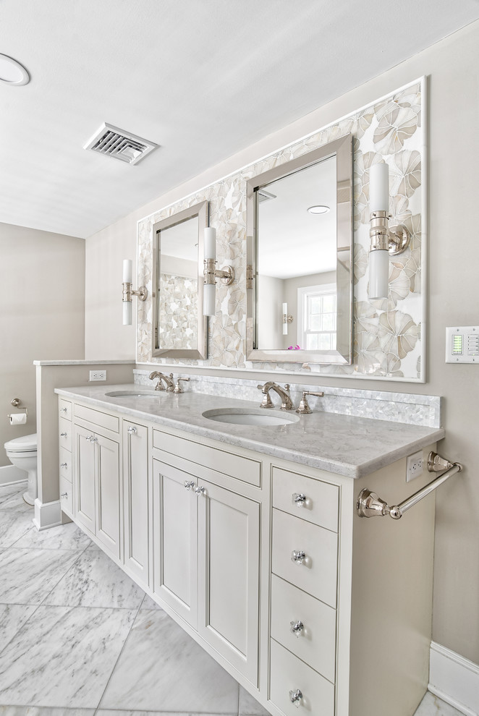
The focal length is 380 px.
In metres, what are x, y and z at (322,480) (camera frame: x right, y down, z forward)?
(0.20, 0.30, 0.92)

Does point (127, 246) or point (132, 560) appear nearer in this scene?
point (132, 560)

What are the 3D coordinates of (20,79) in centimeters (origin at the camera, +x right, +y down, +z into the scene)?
(-87, -111, 151)

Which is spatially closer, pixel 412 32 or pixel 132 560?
pixel 412 32

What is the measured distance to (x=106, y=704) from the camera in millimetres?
1219

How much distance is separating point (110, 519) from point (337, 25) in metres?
2.20

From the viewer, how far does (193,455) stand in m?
1.33

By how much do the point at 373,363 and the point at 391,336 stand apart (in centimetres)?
12

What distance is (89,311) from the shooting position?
11.8 feet

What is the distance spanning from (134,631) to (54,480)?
50.3 inches

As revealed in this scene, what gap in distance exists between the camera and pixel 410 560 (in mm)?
1140

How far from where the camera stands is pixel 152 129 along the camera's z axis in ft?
6.02

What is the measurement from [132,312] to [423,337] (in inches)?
81.2

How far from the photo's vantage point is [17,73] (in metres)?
1.48

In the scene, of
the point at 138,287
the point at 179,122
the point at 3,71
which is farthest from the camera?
the point at 138,287

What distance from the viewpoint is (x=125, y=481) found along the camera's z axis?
1.73 m

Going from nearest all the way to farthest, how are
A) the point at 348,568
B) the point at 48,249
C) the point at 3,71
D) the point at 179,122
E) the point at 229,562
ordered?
the point at 348,568
the point at 229,562
the point at 3,71
the point at 179,122
the point at 48,249

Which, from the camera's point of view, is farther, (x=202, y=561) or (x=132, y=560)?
(x=132, y=560)

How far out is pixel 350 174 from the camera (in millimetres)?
1487

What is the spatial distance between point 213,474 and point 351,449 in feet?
1.56

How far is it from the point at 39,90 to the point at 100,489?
6.02 feet

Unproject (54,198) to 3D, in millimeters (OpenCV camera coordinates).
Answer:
(-1330, -1147, 2729)

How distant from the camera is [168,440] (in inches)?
57.4
